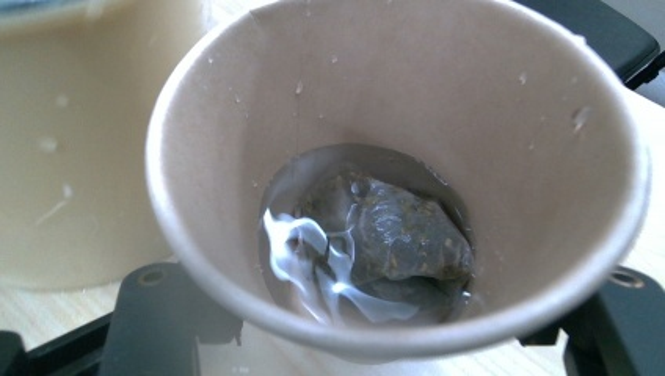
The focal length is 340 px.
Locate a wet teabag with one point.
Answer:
(392,235)

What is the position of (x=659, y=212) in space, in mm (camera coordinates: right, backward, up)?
(212, -220, -16)

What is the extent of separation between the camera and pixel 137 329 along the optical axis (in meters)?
0.055

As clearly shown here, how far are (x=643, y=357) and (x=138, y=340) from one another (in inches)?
3.00

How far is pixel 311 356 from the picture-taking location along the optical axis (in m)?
0.148

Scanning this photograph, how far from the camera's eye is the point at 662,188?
0.229 metres

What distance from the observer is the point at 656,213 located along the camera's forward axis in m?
0.219

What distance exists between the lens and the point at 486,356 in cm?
15.8

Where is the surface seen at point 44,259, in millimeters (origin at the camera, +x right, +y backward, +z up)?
(-114, -134, -29)

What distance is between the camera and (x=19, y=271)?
138 millimetres

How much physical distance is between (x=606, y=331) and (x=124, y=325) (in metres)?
0.079

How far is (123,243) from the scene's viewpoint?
0.469 feet

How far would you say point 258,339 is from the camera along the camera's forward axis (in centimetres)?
14.8
